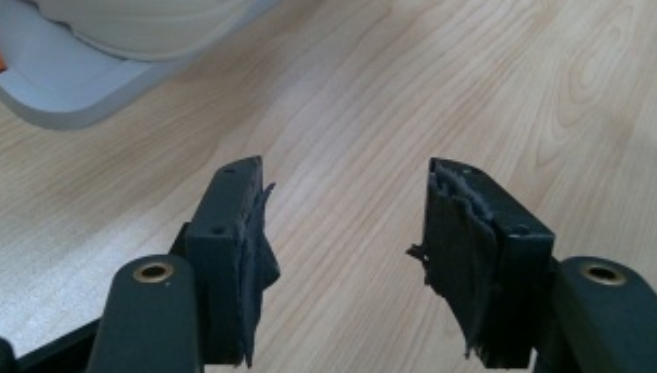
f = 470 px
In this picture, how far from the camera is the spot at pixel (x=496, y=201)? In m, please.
0.088
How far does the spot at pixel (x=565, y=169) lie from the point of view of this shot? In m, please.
0.288
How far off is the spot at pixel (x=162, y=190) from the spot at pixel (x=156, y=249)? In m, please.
0.025
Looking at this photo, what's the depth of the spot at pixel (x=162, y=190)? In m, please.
0.182
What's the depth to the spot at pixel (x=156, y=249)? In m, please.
0.171
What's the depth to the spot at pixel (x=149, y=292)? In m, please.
0.067
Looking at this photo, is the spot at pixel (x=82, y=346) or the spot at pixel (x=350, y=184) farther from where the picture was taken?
spot at pixel (x=350, y=184)
